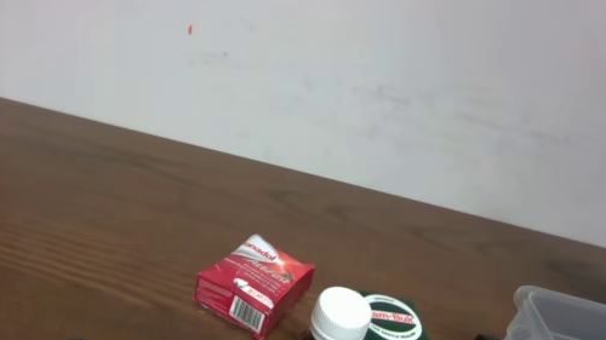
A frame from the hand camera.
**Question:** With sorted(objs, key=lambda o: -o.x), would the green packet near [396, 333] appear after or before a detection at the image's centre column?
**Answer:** before

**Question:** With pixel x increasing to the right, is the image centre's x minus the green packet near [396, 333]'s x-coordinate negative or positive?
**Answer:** negative

